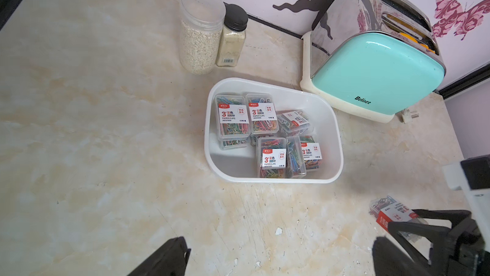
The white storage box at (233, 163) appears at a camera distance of 0.352 m.
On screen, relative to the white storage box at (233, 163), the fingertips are lower.
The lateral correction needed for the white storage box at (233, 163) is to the left.
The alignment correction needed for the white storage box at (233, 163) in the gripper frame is 0.071 m left and 0.112 m down.
